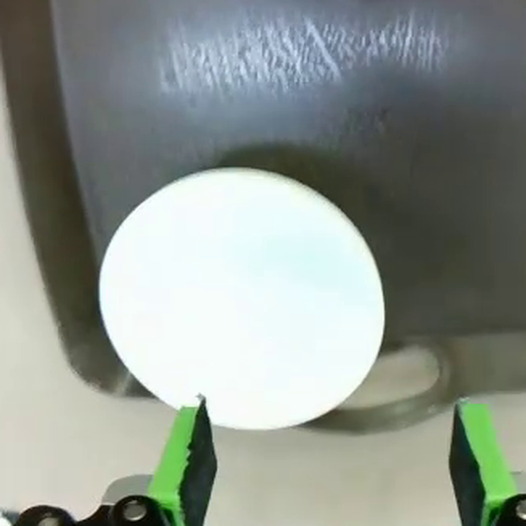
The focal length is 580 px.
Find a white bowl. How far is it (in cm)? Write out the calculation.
Pixel: (242, 290)
Endpoints: (100, 299), (382, 299)
Span in the image = 382 − 100 = 282 px
Real span ≈ 11.1 cm
Distance = focal length × real span / span in the image = 580 × 11.1 / 282 = 22.8 cm
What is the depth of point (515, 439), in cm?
31.4
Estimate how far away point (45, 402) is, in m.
0.32
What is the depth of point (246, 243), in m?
0.21
